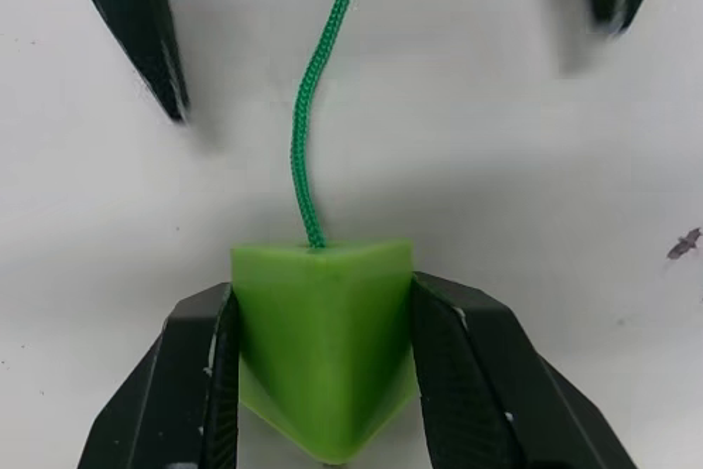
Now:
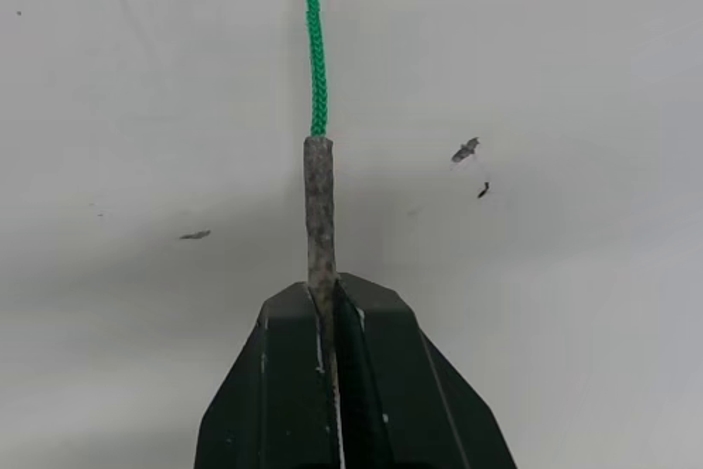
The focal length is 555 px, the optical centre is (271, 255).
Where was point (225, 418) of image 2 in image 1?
on the gripper
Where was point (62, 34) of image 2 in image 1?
[220, 135]
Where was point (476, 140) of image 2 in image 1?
[698, 231]
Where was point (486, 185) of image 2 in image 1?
out of view
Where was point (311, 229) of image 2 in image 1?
moved
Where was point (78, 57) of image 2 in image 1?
[237, 159]
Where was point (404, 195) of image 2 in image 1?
[611, 303]
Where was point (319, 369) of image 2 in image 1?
on the gripper
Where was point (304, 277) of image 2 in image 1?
hidden
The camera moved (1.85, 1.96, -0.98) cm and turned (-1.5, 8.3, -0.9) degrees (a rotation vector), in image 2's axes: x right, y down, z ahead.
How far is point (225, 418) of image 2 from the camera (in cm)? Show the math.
Same point in image 1: it moves with the camera, so can't triangulate
Estimated depth ≈ 6.7 cm
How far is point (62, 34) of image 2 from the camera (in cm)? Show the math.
Same point in image 1: (220, 135)
Lens distortion: small
With the camera's turn undone = (220, 135) rotated by (1.5, -8.3, 0.9) degrees = (139, 115)
Shift in y = 115 - 34 = 81 px
Pixels from centre = 115 - 255 = -140 px
Depth = (focal length * move down - pixels from centre * move ahead) / shift = (555 * 1.96 - (-140) * (-0.98)) / 81 = (1087.8 - 137.2) / 81 = 950.6 / 81 = 11.7 cm
